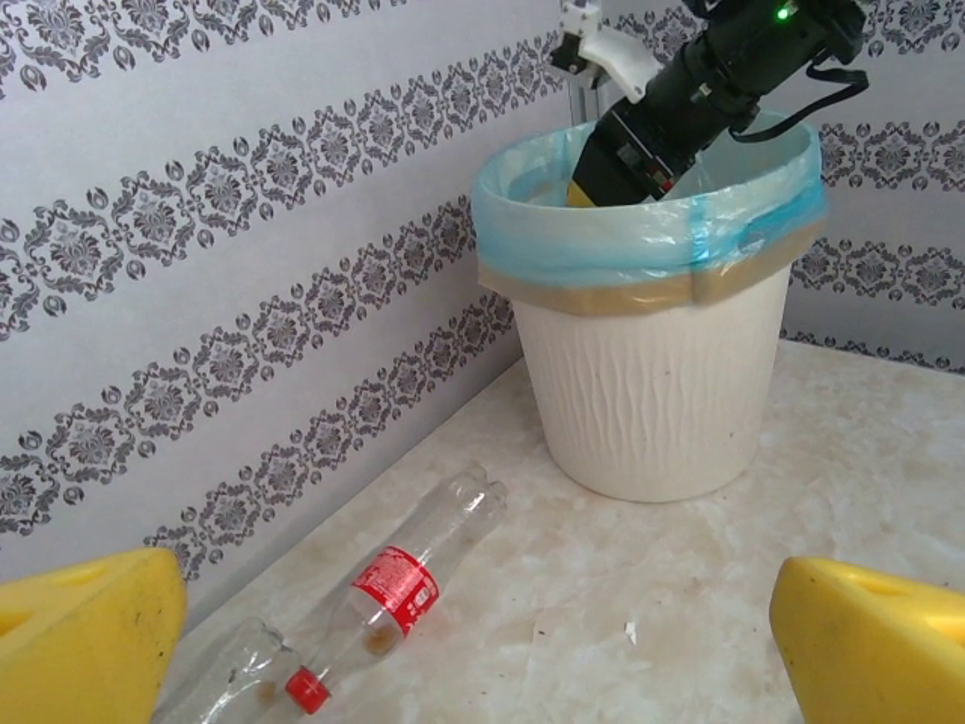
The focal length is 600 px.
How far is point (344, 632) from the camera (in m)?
0.47
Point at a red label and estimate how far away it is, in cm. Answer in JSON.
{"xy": [394, 579], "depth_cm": 47.0}
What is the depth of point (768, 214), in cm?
38.2
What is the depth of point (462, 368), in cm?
76.1
